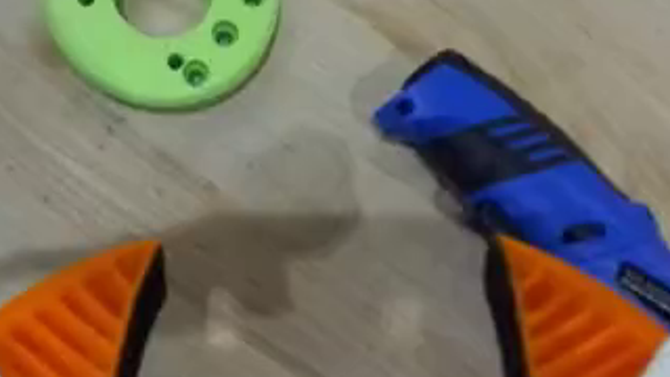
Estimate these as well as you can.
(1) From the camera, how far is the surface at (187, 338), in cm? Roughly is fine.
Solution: 30 cm, roughly.
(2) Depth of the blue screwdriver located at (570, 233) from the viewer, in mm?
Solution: Around 296 mm.
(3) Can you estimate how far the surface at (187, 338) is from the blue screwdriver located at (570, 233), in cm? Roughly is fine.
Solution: ~16 cm
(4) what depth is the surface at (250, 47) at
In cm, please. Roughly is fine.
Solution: I'd say 29 cm.
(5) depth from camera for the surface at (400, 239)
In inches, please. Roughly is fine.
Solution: 13 in or so.
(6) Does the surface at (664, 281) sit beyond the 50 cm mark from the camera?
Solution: no
